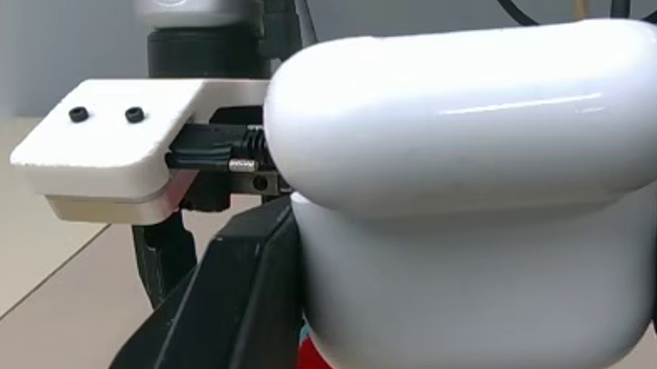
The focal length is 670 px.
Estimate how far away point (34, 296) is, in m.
0.416
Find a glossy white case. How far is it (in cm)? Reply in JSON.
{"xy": [473, 171], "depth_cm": 7.4}
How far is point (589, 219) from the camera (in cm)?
8.4
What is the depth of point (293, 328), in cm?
8.7
